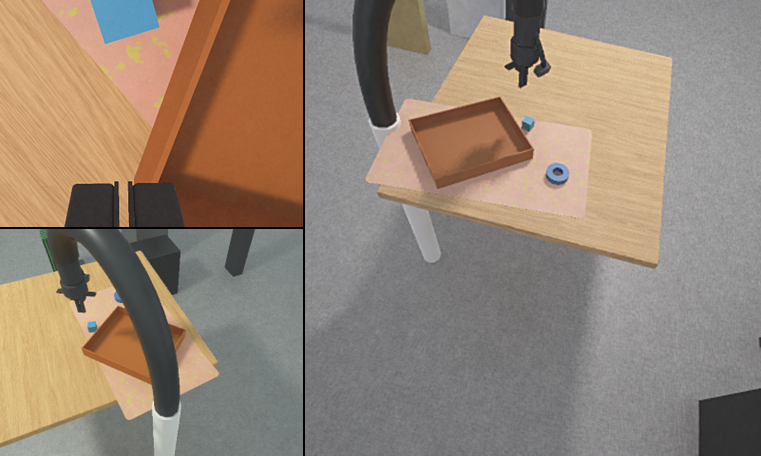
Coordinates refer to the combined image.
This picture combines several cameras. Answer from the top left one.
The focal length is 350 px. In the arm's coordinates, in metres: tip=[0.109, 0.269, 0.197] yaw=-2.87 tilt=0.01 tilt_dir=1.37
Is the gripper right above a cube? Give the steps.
Cube: pixel (123, 5)
Going straight down, the gripper lands at: (121, 60)
Offset right in the picture ≈ 0.002 m
Offset up in the picture ≈ 0.039 m
Picture right, in the arm's axes = (cos(yaw), sin(yaw)) = (cos(-2.87), sin(-2.87)) = (-0.963, -0.268)
Picture up, in the arm's axes = (-sin(yaw), cos(yaw)) = (0.268, -0.963)
Move = offset right * picture right + offset up * picture up = 0.002 * (-0.963, -0.268) + 0.039 * (0.268, -0.963) = (0.009, -0.038) m
Goal = tip + move = (0.109, 0.269) + (0.009, -0.038) = (0.118, 0.231) m
Length of the move = sqrt(0.009^2 + (-0.038)^2) = 0.039 m
Lined up (within 0.02 m)? 0.039 >= 0.02, so no
